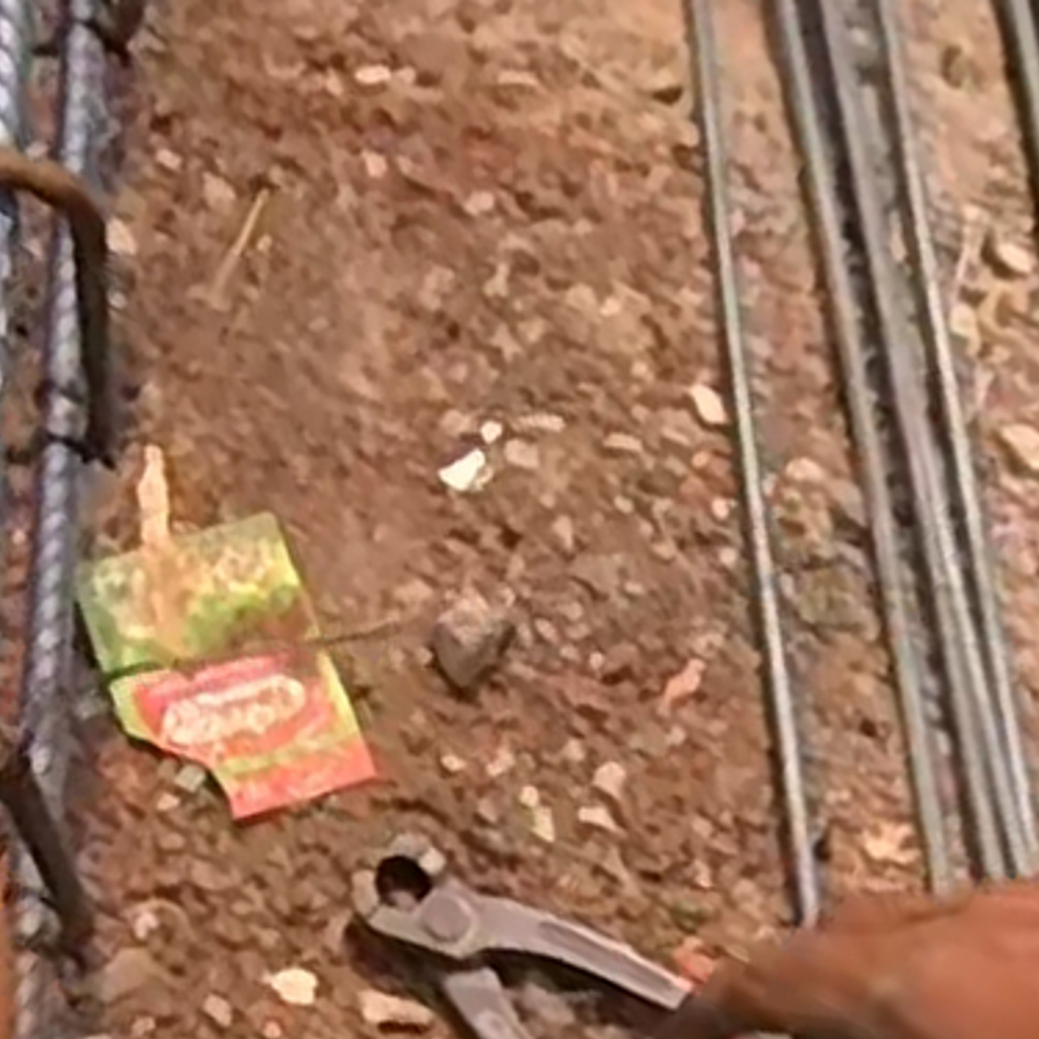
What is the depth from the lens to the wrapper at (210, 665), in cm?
60.4
